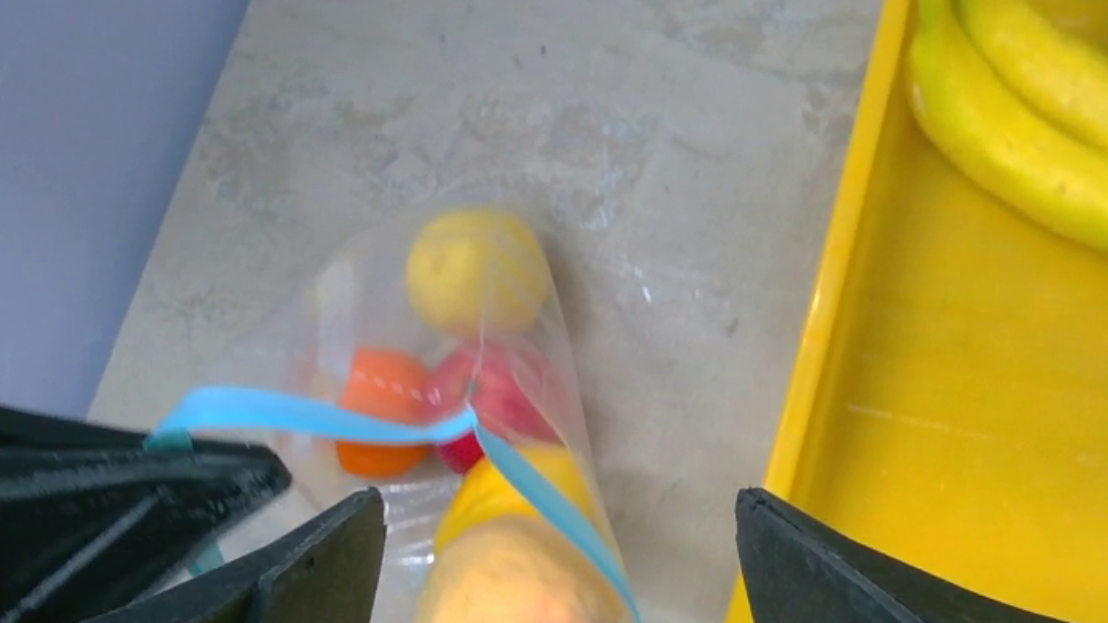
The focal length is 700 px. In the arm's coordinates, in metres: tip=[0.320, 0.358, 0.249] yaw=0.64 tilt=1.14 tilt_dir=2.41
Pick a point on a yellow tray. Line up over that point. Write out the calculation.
Yellow tray: at (1007, 443)
Going straight down, the gripper lands at: (739, 564)
Gap right in the picture ~ 0.125 m
Gap up in the picture ~ 0.051 m
Picture right, in the arm's axes = (cos(yaw), sin(yaw)) = (cos(0.64), sin(0.64)) = (0.802, 0.597)
Picture up, in the arm's axes = (-sin(yaw), cos(yaw)) = (-0.597, 0.802)
Move = gap right * picture right + gap up * picture up = 0.125 * (0.802, 0.597) + 0.051 * (-0.597, 0.802) = (0.070, 0.116) m
Goal = tip + move = (0.320, 0.358) + (0.070, 0.116) = (0.390, 0.474) m
Distance to move = sqrt(0.070**2 + 0.116**2) = 0.135 m
Lined up before moving (within 0.02 m)? 0.135 >= 0.02, so no
